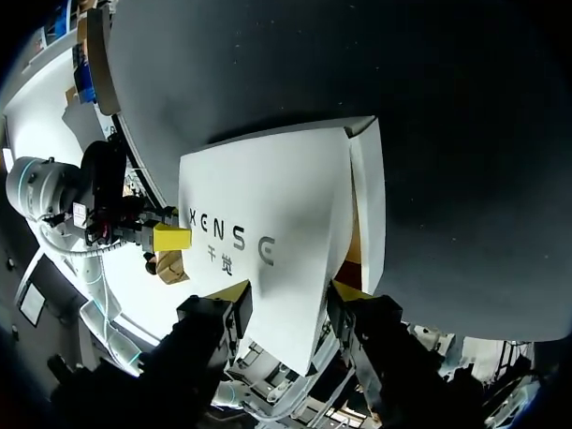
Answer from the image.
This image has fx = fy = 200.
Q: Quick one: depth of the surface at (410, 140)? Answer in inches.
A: That's 3.5 inches.
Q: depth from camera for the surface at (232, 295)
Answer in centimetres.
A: 9.3 centimetres from the camera.
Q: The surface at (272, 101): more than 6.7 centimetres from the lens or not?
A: Yes
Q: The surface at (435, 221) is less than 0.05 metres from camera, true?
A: No
